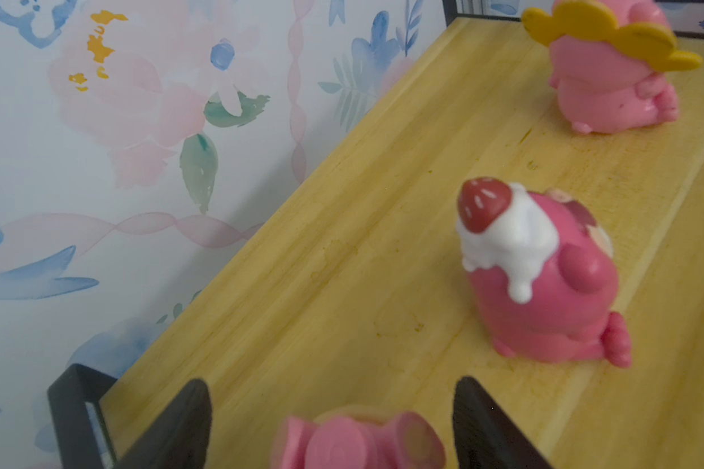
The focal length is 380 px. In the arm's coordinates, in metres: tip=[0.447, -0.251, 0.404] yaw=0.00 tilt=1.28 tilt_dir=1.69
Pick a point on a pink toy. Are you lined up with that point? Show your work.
Pink toy: at (350, 461)
Going straight down, the gripper lands at: (342, 410)
Error right in the image ≈ 0.002 m
Error up in the image ≈ -0.011 m
Image right, in the arm's axes = (cos(yaw), sin(yaw)) = (cos(0.00), sin(0.00)) = (1.000, 0.000)
Image up, in the arm's axes = (-sin(yaw), cos(yaw)) = (0.000, 1.000)
Move = error right * image right + error up * image up = 0.002 * (1.000, 0.000) + (-0.011) * (0.000, 1.000) = (0.002, -0.011) m
Target = tip + move = (0.447, -0.251) + (0.002, -0.011) = (0.449, -0.262) m
Distance to move = sqrt(0.002^2 + (-0.011)^2) = 0.011 m
Lined up (within 0.02 m)? 0.011 < 0.02, so yes
